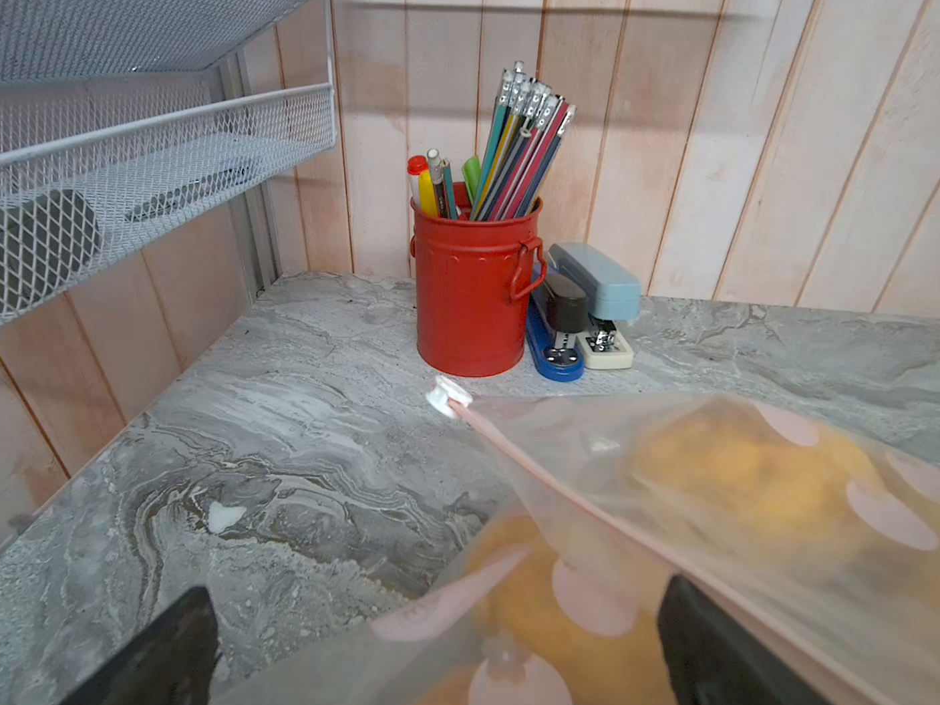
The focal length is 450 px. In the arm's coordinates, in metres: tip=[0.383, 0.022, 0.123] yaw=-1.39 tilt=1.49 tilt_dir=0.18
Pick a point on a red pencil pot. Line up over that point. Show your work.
Red pencil pot: at (470, 295)
Going straight down, the gripper lands: below the image
Offset right in the image ≈ 0.023 m
Offset up in the image ≈ 0.226 m
Image right, in the arm's axes = (cos(yaw), sin(yaw)) = (cos(-1.39), sin(-1.39)) = (0.180, -0.984)
Image up, in the arm's axes = (-sin(yaw), cos(yaw)) = (0.984, 0.180)
Move = offset right × image right + offset up × image up = 0.023 × (0.180, -0.984) + 0.226 × (0.984, 0.180) = (0.227, 0.018) m
Target = tip + move = (0.383, 0.022) + (0.227, 0.018) = (0.610, 0.040) m
Distance to move = √(0.227² + 0.018²) = 0.228 m
Lined up before moving (within 0.02 m)? 0.228 ≥ 0.02, so no
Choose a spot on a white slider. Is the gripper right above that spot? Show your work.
White slider: at (443, 396)
Going straight down, the gripper lands: below the image
Offset right in the image ≈ 0.005 m
Offset up in the image ≈ 0.203 m
Image right, in the arm's axes = (cos(yaw), sin(yaw)) = (cos(-1.39), sin(-1.39)) = (0.180, -0.984)
Image up, in the arm's axes = (-sin(yaw), cos(yaw)) = (0.984, 0.180)
Move = offset right × image right + offset up × image up = 0.005 × (0.180, -0.984) + 0.203 × (0.984, 0.180) = (0.201, 0.032) m
Target = tip + move = (0.383, 0.022) + (0.201, 0.032) = (0.584, 0.054) m
Distance to move = √(0.201² + 0.032²) = 0.204 m
Lined up (within 0.02 m)? 0.204 ≥ 0.02, so no
